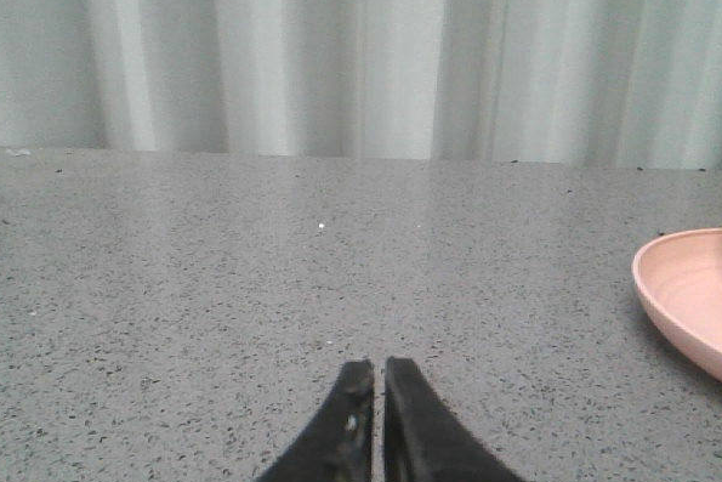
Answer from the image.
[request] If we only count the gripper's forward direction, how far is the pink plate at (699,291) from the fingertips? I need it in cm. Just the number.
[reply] 21.7
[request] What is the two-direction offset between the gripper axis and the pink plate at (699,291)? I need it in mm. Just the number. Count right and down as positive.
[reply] [188, 66]
